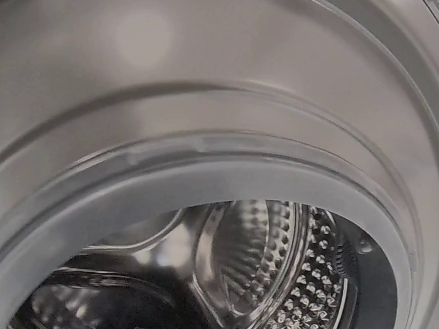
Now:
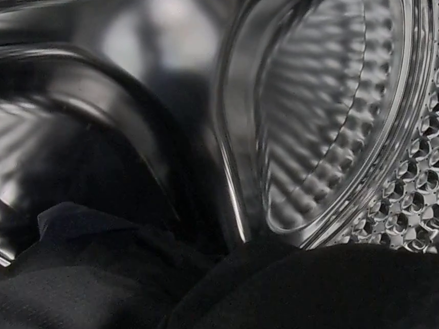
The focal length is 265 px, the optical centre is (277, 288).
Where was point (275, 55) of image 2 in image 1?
[215, 249]
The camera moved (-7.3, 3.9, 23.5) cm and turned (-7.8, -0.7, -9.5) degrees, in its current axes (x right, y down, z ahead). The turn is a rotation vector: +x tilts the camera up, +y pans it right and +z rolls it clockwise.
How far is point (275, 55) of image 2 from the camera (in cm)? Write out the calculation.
Match in image 1: (215, 249)
Lens distortion: too large to triangulate
Estimated depth ≈ 15.1 cm
